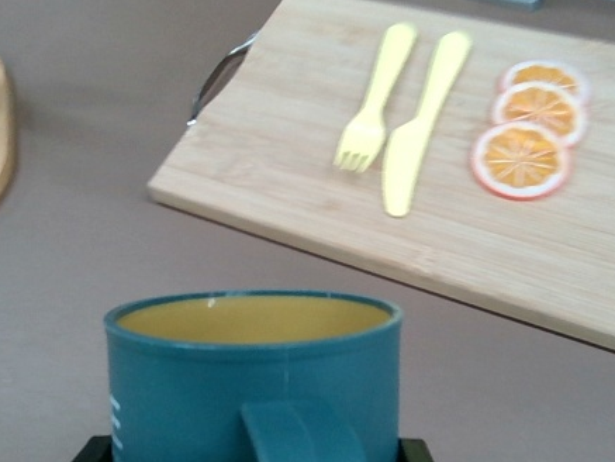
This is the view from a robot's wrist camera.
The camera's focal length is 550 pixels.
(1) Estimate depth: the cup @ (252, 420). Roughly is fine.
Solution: Maybe 10 cm.
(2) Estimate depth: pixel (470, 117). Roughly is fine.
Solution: Maybe 38 cm.
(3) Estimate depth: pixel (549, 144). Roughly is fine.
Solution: Maybe 35 cm.
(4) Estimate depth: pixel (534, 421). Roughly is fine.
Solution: Maybe 27 cm.
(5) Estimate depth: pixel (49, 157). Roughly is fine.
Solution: Maybe 40 cm.
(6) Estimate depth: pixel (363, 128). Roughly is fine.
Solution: Maybe 37 cm.
